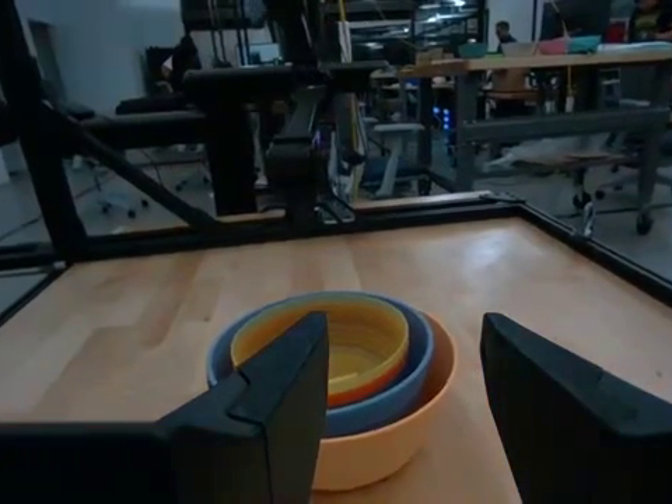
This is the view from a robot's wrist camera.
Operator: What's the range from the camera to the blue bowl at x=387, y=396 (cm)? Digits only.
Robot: 24.5
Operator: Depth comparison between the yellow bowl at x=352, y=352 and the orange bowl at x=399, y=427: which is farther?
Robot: yellow bowl
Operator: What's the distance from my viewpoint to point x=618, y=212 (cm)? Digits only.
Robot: 286.9
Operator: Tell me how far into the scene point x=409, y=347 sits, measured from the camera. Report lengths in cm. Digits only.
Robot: 29.1
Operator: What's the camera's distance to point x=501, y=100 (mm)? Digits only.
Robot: 2529
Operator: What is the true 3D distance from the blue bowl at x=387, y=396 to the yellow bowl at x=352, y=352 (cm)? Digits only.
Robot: 9.9
